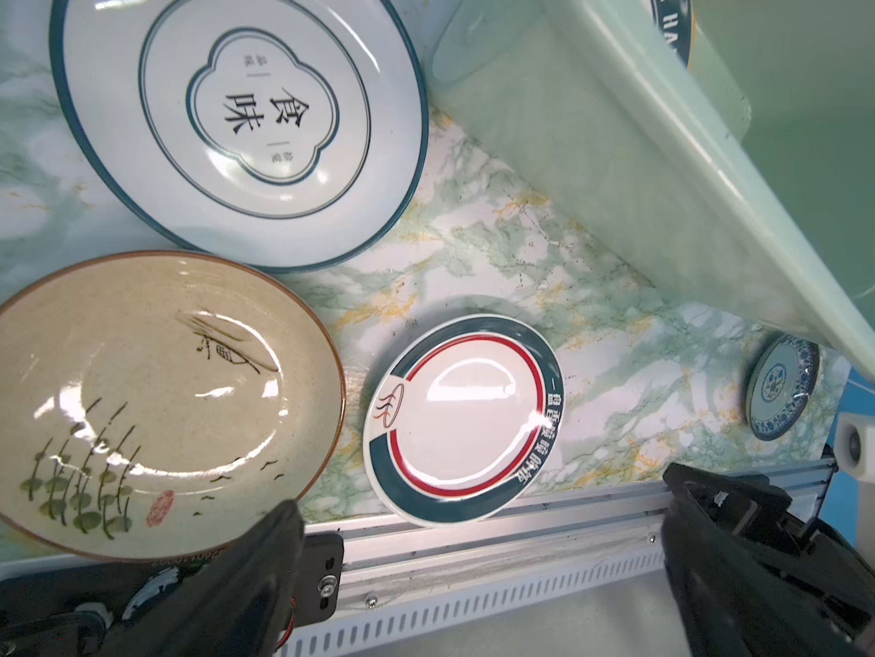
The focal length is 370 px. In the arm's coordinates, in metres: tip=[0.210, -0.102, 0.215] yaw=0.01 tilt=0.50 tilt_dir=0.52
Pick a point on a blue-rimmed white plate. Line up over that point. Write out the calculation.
Blue-rimmed white plate: pixel (239, 127)
Going straight down, the gripper lands at: (356, 324)
Error right in the picture ≈ -0.059 m
Error up in the picture ≈ 0.123 m
Picture right, in the arm's axes = (cos(yaw), sin(yaw)) = (cos(0.01), sin(0.01)) = (1.000, 0.010)
Picture up, in the arm's axes = (-sin(yaw), cos(yaw)) = (-0.010, 1.000)
Move = error right × picture right + error up × picture up = -0.059 × (1.000, 0.010) + 0.123 × (-0.010, 1.000) = (-0.060, 0.122) m
Goal = tip + move = (0.210, -0.102) + (-0.060, 0.122) = (0.150, 0.020) m
Length of the move = √((-0.060)² + 0.122²) = 0.136 m
Already lined up (within 0.02 m)? 0.136 ≥ 0.02, so no
